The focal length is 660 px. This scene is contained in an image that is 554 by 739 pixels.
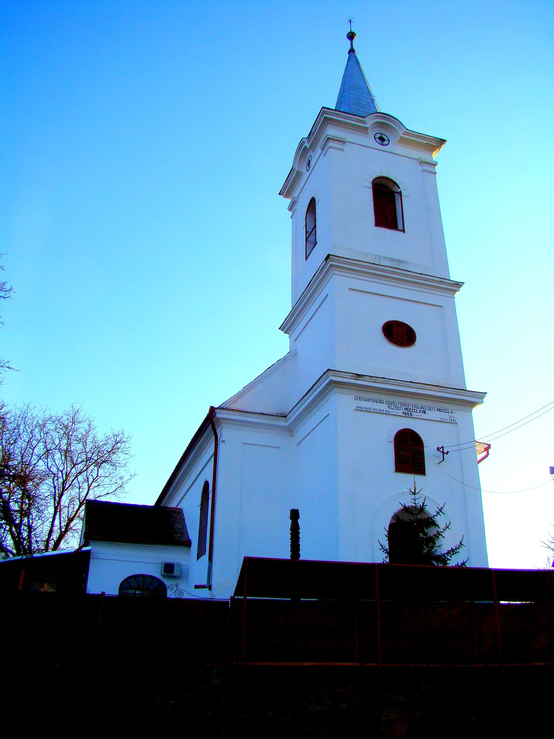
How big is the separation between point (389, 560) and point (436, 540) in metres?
1.08

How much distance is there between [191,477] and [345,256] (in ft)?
30.2

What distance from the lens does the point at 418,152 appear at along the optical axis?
21.7 metres

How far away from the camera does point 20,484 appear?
2311 centimetres

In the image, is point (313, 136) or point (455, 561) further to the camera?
point (313, 136)

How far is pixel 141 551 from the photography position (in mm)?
19750

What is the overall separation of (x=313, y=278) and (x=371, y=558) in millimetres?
8121

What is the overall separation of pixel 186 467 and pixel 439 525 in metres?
10.2

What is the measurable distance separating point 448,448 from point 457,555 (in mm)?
2647

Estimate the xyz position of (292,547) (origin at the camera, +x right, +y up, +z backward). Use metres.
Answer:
(0.29, -3.34, -12.47)

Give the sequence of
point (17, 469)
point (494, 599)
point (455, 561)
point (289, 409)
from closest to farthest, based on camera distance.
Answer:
point (494, 599), point (455, 561), point (289, 409), point (17, 469)

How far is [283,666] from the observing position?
941 centimetres

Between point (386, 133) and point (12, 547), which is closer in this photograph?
point (386, 133)

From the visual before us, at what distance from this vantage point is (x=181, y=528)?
21641 millimetres

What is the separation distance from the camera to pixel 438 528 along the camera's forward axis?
1448 cm

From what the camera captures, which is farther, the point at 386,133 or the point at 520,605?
the point at 386,133

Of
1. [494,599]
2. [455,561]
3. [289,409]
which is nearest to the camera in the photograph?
[494,599]

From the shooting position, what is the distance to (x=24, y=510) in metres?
26.8

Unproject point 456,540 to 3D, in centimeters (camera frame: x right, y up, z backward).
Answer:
(410, -390, -1515)

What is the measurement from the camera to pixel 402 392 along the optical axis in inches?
648

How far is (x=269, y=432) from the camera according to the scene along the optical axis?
18469 millimetres

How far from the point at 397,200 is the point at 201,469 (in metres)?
10.4

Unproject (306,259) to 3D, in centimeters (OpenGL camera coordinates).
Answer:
(93, 350, -2122)
